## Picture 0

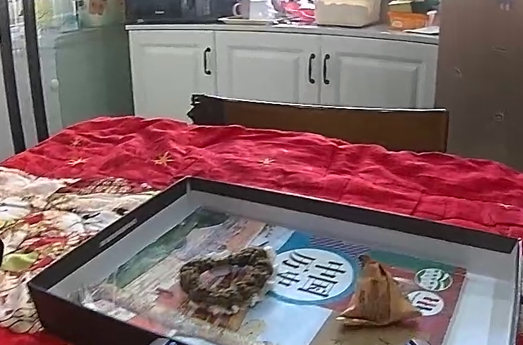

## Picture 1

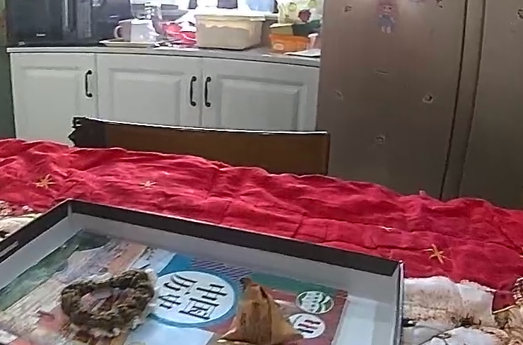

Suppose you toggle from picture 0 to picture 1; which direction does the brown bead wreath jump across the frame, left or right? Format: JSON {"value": "left"}
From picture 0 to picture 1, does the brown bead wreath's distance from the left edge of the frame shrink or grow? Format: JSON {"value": "shrink"}
